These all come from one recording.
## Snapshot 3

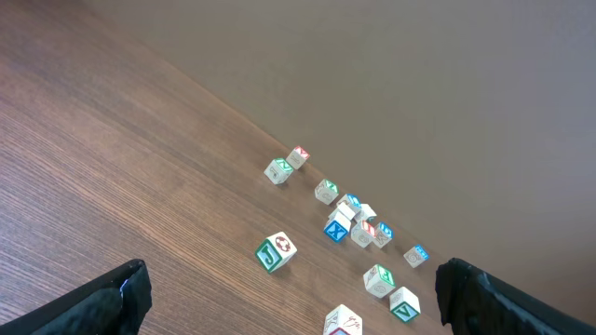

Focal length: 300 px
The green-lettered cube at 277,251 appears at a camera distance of 13.0 inches.
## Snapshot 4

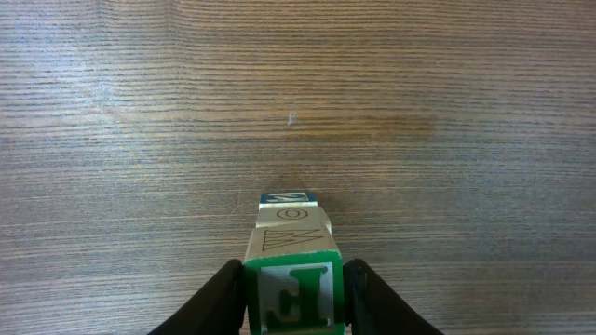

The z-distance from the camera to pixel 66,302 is 7.0 inches.
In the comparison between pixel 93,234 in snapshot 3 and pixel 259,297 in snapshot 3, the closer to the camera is pixel 93,234 in snapshot 3.
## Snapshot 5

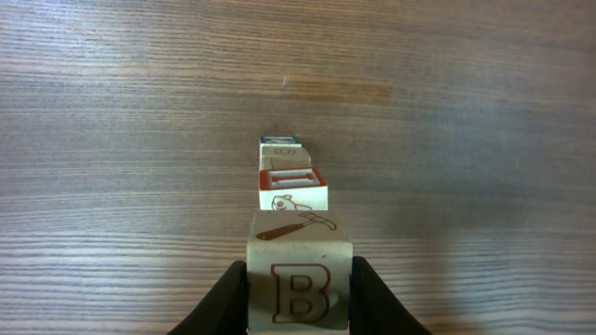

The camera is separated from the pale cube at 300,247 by 3.5 inches.
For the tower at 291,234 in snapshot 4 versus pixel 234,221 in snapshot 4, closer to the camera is the tower at 291,234 in snapshot 4.
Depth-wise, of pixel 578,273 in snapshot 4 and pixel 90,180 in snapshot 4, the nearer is pixel 90,180 in snapshot 4.
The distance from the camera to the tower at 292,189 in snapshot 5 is 5.1 inches.
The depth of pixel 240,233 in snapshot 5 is 10.3 inches.
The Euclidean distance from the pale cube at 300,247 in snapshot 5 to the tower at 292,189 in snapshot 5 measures 1.7 inches.
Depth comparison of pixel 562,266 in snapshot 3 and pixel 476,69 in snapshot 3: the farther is pixel 562,266 in snapshot 3.
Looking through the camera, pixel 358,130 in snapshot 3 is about 23.7 inches away.
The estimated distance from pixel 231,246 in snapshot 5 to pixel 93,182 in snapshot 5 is 4.7 inches.
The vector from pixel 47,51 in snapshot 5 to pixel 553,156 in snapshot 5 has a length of 16.7 inches.
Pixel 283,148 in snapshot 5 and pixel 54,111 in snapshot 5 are 6.6 inches apart.
